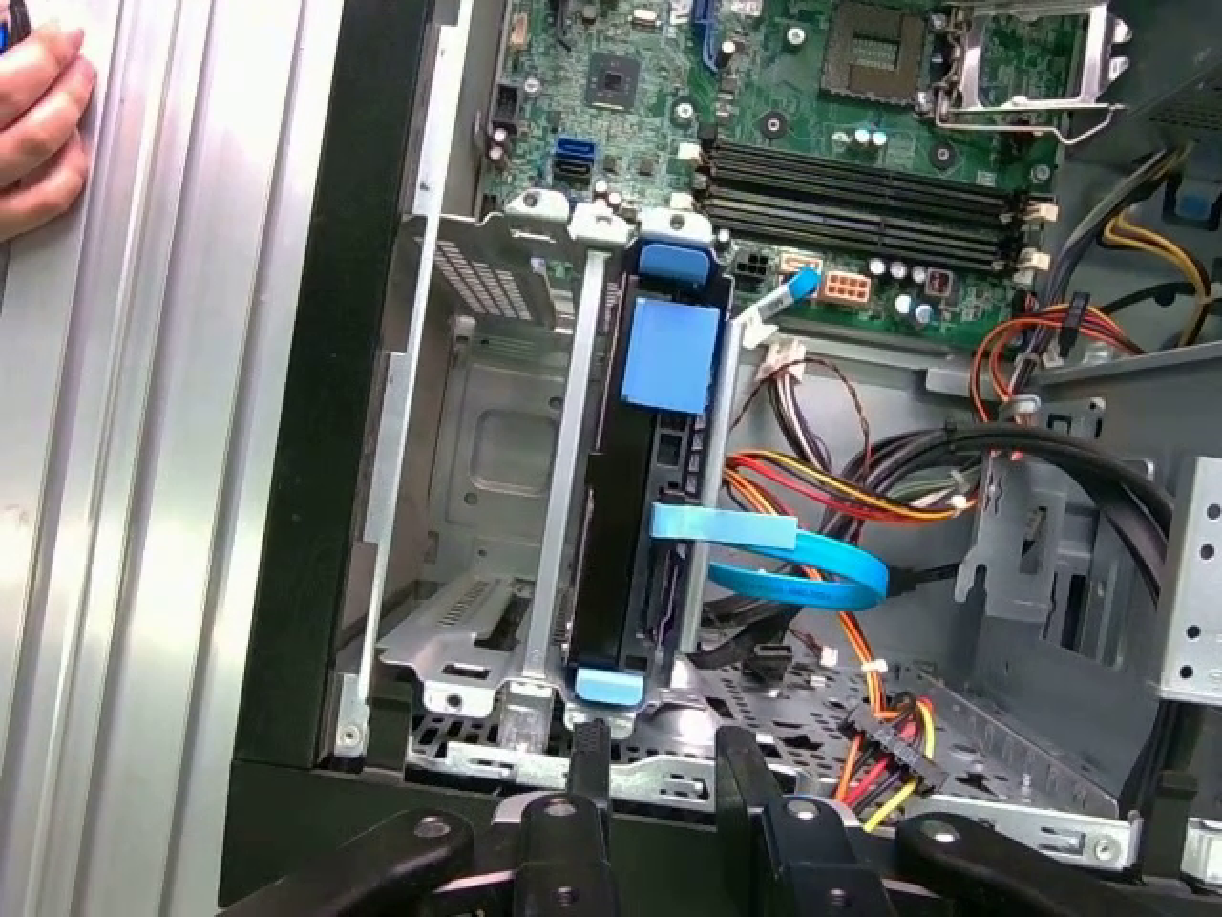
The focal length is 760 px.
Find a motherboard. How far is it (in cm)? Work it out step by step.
Location: (770, 115)
Edges: (493, 100), (1048, 192)
Apparent span = √((1048 − 493)² + (192 − 100)²) = 563 px
Physical span ≈ 24.2 cm
Distance = focal length × physical span ÷ apparent span = 760 × 24.2 ÷ 563 = 32.7 cm
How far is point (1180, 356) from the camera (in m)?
0.229
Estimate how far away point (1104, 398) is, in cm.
27.4
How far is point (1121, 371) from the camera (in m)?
0.256
